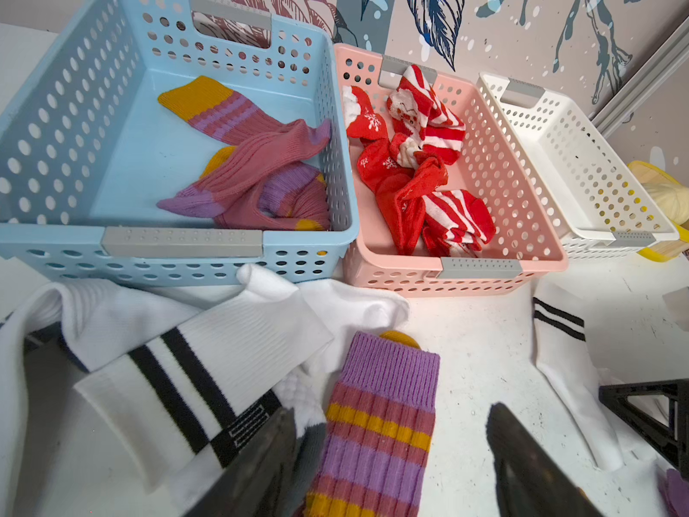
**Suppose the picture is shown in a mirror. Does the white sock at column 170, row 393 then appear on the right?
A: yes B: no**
A

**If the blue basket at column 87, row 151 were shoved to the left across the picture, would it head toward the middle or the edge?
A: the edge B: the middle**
A

